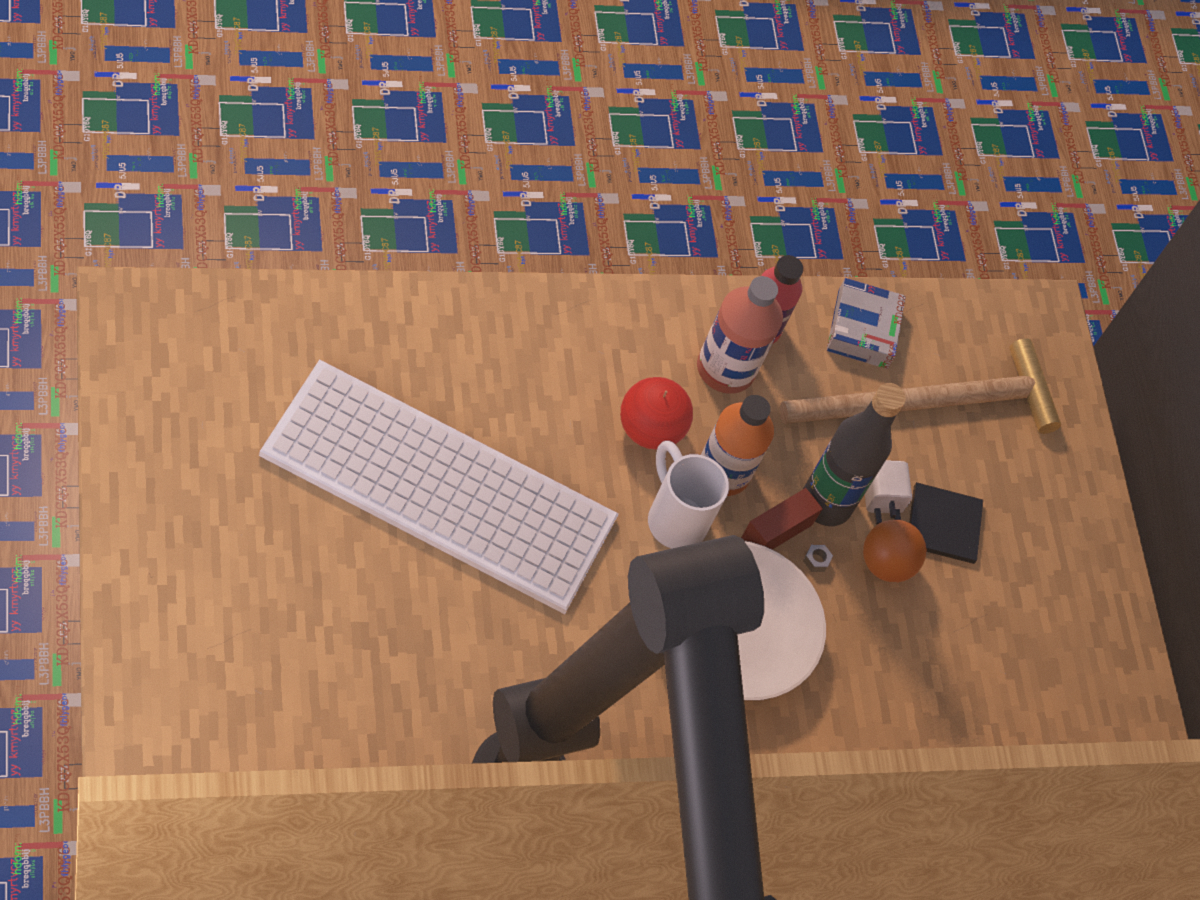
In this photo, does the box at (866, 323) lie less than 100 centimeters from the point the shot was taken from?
no
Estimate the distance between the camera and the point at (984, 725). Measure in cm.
250 centimeters
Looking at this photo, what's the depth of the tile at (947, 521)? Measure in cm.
261 centimeters
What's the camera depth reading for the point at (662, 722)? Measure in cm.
243 centimeters
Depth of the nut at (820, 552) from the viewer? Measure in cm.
256 centimeters
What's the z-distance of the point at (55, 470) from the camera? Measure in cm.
316 centimeters
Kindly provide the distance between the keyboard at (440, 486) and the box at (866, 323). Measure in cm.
54 centimeters
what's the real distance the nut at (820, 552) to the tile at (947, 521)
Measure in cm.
15 centimeters
